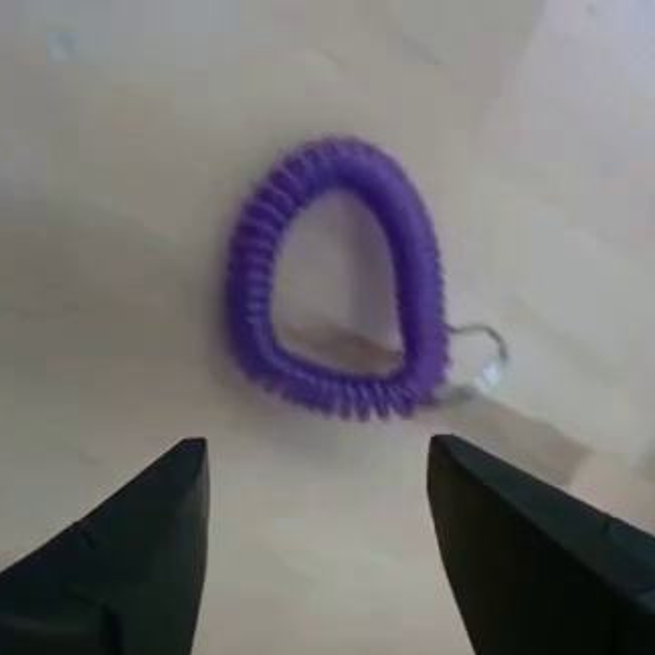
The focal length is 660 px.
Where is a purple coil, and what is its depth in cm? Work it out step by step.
Position in the image: (328, 164)
Endpoints: (337, 138), (337, 415)
Span in the image = 415 − 138 = 277 px
True span ≈ 5.6 cm
Depth = focal length × true span / span in the image = 660 × 5.6 / 277 = 13.3 cm
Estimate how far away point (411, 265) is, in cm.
13.5
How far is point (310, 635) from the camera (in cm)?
16.1
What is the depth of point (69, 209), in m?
0.123
